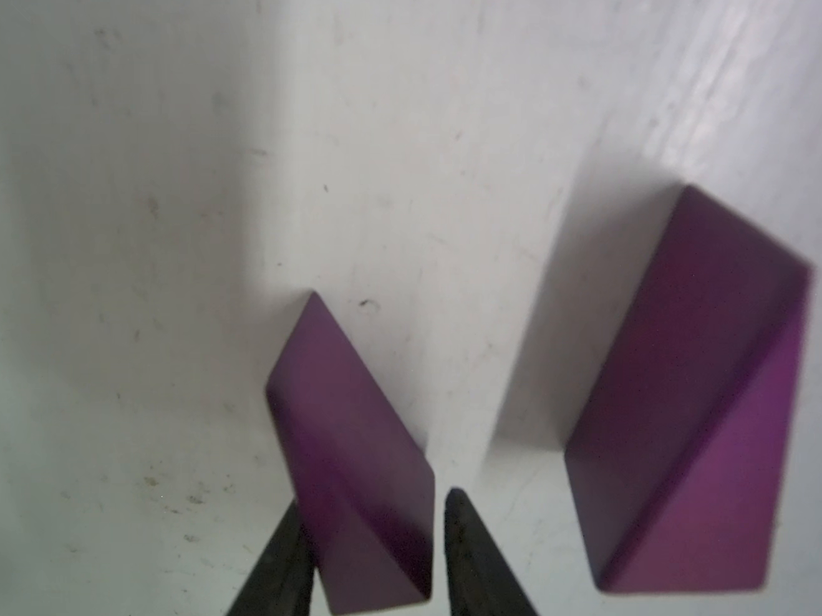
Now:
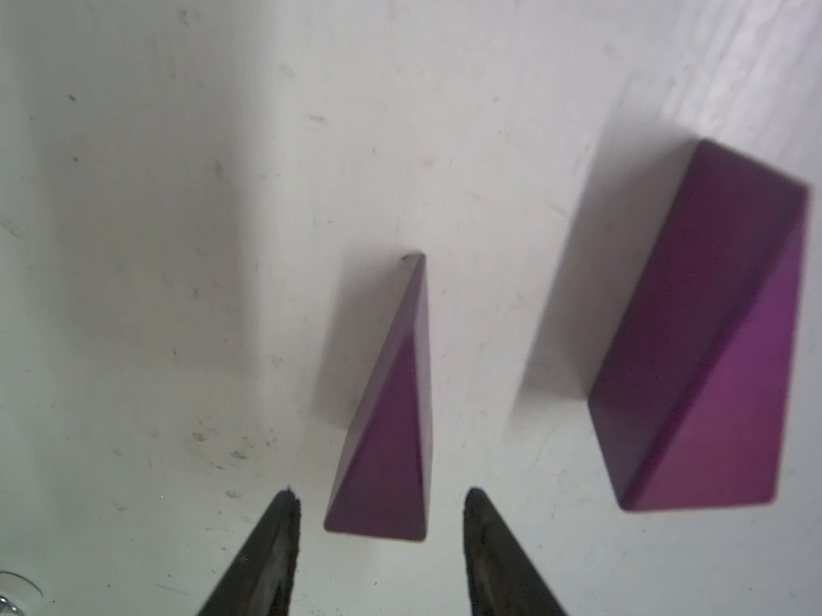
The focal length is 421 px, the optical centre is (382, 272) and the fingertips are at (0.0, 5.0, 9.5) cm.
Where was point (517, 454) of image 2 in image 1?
[490, 504]
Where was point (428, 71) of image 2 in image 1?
[382, 103]
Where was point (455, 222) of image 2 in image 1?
[417, 267]
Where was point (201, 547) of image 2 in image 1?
[161, 589]
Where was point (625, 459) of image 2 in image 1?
[602, 533]
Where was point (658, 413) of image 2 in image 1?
[639, 492]
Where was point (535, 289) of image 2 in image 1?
[506, 338]
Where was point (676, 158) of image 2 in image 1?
[659, 204]
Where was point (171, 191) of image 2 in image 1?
[104, 228]
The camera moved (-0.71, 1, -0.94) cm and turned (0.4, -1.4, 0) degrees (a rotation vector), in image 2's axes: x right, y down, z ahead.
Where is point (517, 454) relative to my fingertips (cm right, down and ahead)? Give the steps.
In image 1: (490, 504)
Lens distortion: small
With the camera's turn undone = (490, 504) rotated by (-0.4, 1.4, 0) degrees = (501, 509)
Parallax in y = 509 - 454 = 55 px
Pixels from centre = 509 - 272 = 237 px
Depth = (focal length * move down - pixels from centre * move ahead) / parallax = (421 * 1 - 237 * (-0.94)) / 55 = (421 - (-222.78)) / 55 = 643.78 / 55 = 11.7 cm
Right of the camera ≈ 3.7 cm
Down from the camera ≈ 4.7 cm
Offset = (right, down, depth) - fingertips = (3.7, 4.7, 11.7) - (0.0, 5.0, 9.5) = (3.7, -0.3, 2.2) cm
Between the fingers? no
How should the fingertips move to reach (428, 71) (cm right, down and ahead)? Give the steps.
In image 1: (382, 103)
Lens distortion: small
With the camera's turn undone = (382, 103) rotated by (-0.4, 1.4, 0) degrees = (392, 106)
Parallax in x = 392 - 428 = -36 px
Pixels from centre = 392 - 382 = 10 px
Depth = (focal length * move right - pixels from centre * move ahead) / parallax = (421 * (-0.71) - 10 * (-0.94)) / (-36) = (-298.91 - (-9.4)) / (-36) = -289.51 / (-36) = 8.0 cm
Right of the camera ≈ 0.9 cm
Down from the camera ≈ -3.6 cm
Offset = (right, down, depth) - fingertips = (0.9, -3.6, 8.0) - (0.0, 5.0, 9.5) = (0.9, -8.6, -1.5) cm
Between the fingers? no
